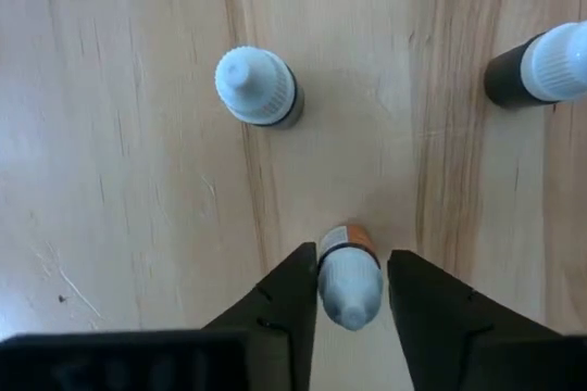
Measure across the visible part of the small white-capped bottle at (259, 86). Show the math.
Actual size ≈ 1.7 cm
Opposite edges: (249, 123), (269, 52)
Size in pixels = √((269 - 249)² + (123 - 52)²) = 74 px
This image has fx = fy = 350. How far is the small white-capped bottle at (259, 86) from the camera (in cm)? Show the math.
Distance from the camera = focal length × actual size / size in pixels = 350 × 1.7 / 74 = 8.0 cm
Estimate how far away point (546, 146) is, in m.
0.118
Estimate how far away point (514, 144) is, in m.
0.118
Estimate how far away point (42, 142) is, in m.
0.121
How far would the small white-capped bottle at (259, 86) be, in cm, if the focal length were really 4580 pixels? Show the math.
Distance from the camera = focal length × actual size / size in pixels = 4580 × 1.7 / 74 = 105.2 cm
